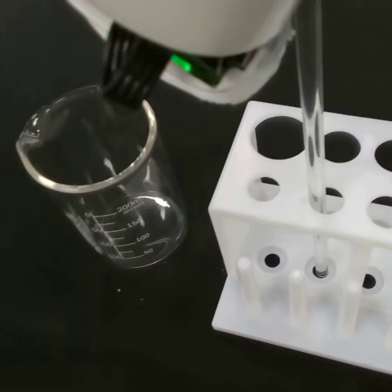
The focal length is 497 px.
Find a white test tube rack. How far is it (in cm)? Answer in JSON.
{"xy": [383, 238], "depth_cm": 22.0}
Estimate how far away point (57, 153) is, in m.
0.276
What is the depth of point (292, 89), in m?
0.387
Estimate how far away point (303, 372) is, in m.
0.276
